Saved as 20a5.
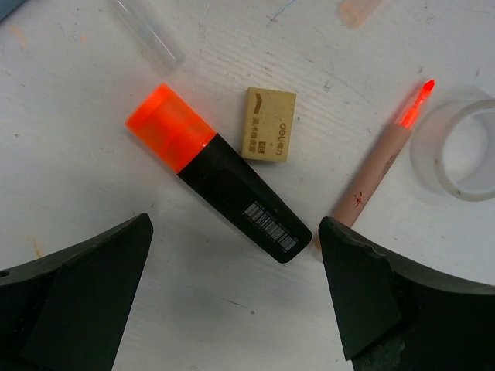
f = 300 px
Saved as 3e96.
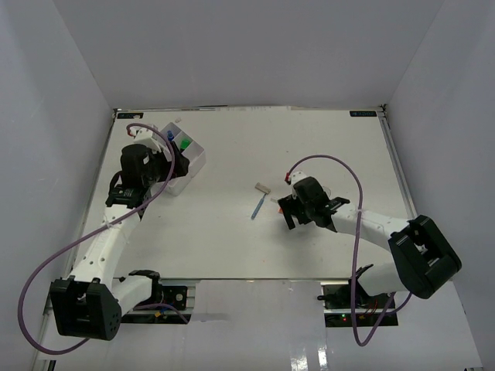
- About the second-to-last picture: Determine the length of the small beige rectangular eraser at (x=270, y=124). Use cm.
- About 3.2 cm.
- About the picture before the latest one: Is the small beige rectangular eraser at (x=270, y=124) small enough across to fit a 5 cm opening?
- Yes.
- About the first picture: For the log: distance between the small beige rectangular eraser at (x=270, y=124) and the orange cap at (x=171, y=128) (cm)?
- About 4.4 cm.
